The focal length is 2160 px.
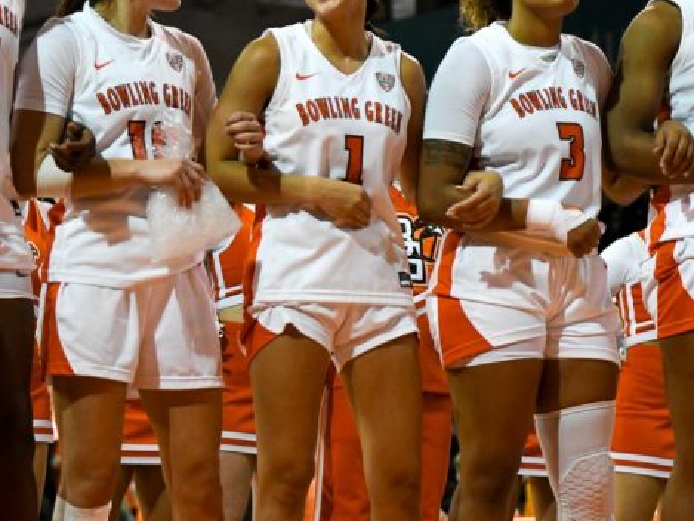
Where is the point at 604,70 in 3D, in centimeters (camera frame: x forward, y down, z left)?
(548, -48, -66)

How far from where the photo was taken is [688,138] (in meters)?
5.05

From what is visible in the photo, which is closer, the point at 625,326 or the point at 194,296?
the point at 194,296

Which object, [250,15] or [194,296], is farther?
[250,15]

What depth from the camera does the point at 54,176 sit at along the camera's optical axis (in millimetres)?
4854

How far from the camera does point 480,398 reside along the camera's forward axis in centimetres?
509

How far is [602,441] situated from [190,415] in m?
1.00

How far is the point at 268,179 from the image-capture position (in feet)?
16.5

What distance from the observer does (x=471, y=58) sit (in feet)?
17.1

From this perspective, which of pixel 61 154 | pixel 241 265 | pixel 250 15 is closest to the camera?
pixel 61 154

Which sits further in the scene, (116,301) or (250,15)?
(250,15)

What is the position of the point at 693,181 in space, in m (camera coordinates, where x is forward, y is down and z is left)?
(5.15, -0.19, -0.83)

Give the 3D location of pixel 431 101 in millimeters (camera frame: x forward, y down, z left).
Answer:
(5245, -388, -206)

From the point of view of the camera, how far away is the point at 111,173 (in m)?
4.82

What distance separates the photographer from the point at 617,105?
530 cm

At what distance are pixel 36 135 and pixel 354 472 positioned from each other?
6.37 ft

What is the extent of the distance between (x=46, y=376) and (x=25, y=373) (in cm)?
10

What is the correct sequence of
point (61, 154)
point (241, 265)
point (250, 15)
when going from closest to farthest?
point (61, 154)
point (241, 265)
point (250, 15)

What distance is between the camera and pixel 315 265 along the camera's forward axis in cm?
501

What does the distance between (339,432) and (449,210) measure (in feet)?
5.41

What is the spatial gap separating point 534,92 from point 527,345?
622 millimetres

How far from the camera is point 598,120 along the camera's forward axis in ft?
17.5

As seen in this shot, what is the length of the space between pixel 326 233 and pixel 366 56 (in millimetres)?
486
